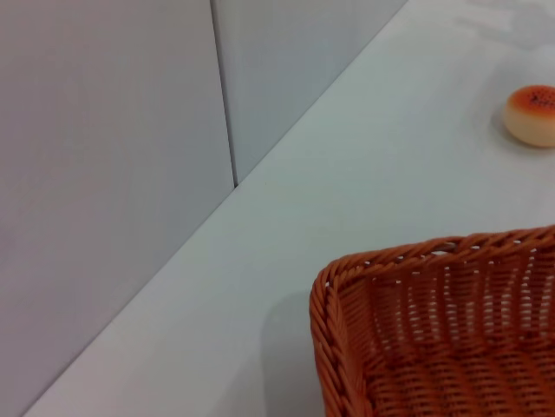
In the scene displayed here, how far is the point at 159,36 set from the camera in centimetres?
34.9

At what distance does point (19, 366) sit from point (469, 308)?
0.325 metres

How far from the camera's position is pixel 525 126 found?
56.0cm

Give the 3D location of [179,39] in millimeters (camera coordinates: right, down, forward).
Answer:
(-64, -118, 366)

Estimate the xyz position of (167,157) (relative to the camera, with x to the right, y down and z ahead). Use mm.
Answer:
(-80, -41, 406)

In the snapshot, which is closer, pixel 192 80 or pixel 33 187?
pixel 33 187

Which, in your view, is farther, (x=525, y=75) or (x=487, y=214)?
(x=525, y=75)

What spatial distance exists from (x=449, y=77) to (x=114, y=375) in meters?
0.502

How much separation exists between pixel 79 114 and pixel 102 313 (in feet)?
0.579

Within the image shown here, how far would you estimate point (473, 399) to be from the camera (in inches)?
15.02

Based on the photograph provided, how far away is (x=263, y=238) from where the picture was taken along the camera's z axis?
0.495 metres

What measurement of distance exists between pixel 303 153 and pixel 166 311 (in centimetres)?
22.7

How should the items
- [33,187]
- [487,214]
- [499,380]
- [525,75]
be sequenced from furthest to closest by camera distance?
[525,75] → [487,214] → [499,380] → [33,187]

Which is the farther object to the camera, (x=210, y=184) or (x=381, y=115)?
(x=381, y=115)

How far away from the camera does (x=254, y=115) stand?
0.503 metres

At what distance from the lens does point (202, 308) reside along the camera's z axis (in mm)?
443

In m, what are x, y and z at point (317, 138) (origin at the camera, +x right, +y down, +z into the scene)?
(0.051, -0.080, 0.583)

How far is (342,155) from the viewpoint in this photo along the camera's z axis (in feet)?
1.854

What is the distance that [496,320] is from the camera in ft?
1.324

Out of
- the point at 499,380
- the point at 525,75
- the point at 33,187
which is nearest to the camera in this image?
the point at 33,187

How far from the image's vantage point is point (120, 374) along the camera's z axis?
1.340 feet

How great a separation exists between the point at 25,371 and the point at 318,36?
0.412 m

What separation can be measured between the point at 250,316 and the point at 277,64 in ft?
0.778
